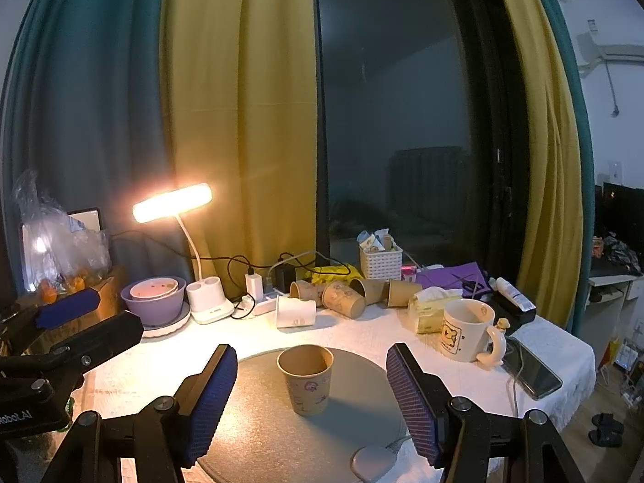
> Would taping a card over the right half of the image leave the bear mug mostly uncovered?
no
> Which way should I push the bear mug to get it closer to the white cup: right or left, from the camera's view?
left
